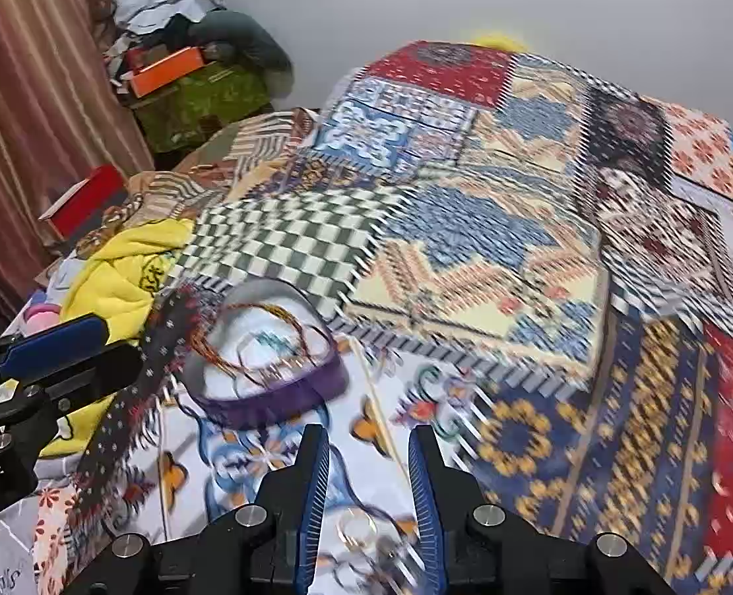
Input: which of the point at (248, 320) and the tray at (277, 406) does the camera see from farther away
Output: The point at (248, 320)
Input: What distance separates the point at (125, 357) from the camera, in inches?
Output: ~5.6 in
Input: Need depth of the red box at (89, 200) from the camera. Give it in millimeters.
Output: ~1003 mm
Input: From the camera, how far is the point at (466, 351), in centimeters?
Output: ~23.4 cm
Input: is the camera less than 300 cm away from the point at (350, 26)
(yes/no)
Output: Yes
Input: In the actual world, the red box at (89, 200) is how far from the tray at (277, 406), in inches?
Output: ~45.7 in
